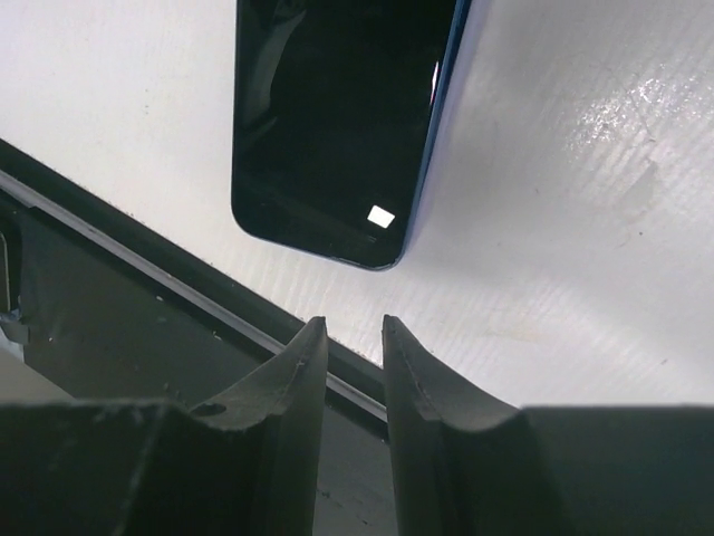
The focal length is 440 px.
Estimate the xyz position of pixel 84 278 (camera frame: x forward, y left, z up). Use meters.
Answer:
(0.240, 0.154, -0.003)

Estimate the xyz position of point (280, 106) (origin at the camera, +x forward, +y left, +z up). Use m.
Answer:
(0.154, 0.027, 0.060)

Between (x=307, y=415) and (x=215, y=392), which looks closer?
(x=307, y=415)

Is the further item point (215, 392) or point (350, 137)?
point (215, 392)

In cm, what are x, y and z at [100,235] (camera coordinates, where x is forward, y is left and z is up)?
(22.5, 13.6, 2.0)

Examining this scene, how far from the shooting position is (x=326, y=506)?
0.246 meters

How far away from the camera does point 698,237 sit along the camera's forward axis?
0.455 feet

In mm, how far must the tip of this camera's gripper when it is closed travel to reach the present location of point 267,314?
76

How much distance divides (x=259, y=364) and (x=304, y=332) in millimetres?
109

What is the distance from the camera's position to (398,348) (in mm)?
107

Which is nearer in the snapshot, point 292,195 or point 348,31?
point 348,31

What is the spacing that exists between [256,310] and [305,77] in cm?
11.3

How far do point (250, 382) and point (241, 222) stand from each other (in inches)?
4.01

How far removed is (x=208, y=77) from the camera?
0.171m

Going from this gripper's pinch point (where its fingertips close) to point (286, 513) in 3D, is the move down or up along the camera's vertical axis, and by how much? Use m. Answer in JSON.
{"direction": "down", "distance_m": 0.021}

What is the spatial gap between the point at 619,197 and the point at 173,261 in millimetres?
197

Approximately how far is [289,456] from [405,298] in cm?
12.0

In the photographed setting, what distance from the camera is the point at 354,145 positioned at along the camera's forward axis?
151 mm

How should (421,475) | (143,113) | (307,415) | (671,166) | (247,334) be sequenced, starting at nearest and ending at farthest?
(421,475)
(307,415)
(671,166)
(143,113)
(247,334)

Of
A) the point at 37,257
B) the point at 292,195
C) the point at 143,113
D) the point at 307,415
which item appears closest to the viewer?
the point at 307,415

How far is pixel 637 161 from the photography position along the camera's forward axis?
0.445 ft

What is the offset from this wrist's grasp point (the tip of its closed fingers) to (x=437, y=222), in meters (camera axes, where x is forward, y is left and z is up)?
(0.015, -0.033, 0.037)

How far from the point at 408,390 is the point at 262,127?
117 millimetres

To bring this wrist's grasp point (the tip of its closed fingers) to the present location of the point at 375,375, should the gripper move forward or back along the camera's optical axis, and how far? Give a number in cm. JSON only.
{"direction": "forward", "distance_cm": 5.5}

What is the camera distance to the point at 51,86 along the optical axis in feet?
0.648

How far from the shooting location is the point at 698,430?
0.030 meters

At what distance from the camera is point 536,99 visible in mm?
138
